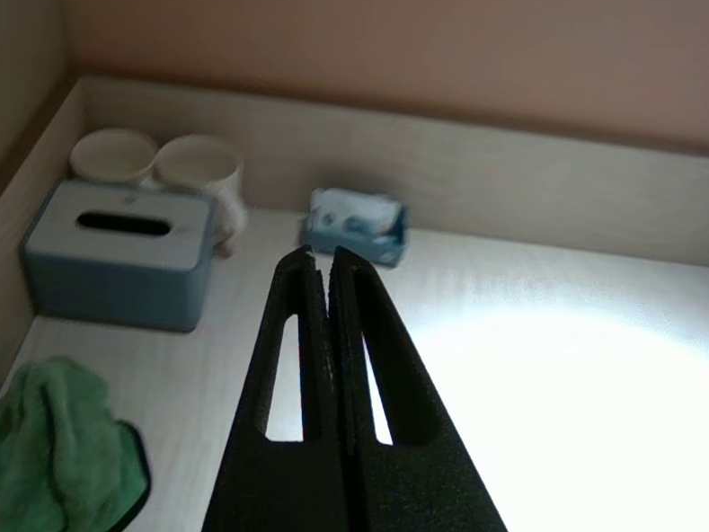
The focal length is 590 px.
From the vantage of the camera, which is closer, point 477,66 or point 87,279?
point 87,279

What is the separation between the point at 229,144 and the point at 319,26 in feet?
0.515

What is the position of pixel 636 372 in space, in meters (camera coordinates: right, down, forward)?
(0.293, 0.113, 0.659)

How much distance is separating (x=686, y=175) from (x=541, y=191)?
0.513 ft

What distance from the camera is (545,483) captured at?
0.537 meters

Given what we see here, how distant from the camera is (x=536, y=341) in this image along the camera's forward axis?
662mm

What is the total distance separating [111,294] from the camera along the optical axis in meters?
0.519

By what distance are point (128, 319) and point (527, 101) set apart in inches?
19.07

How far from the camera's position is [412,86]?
0.654m

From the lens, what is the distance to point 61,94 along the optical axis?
21.95 inches

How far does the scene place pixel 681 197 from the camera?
0.745 m

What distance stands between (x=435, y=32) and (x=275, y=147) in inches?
8.05

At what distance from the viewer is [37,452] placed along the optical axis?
1.273 feet

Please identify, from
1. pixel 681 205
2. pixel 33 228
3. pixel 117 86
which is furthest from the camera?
pixel 681 205

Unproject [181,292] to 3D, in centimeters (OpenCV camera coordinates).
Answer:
(-16.0, 2.4, 52.1)

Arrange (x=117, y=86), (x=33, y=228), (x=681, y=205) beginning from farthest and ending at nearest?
(x=681, y=205) > (x=117, y=86) > (x=33, y=228)

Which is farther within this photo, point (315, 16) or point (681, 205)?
point (681, 205)

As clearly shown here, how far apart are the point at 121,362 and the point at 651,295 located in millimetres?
618

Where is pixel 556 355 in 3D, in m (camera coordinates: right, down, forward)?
(0.210, 0.096, 0.652)

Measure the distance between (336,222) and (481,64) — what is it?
22.3 cm

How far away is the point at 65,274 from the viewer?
19.71 inches

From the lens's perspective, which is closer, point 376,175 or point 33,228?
point 33,228

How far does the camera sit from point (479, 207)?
742 millimetres
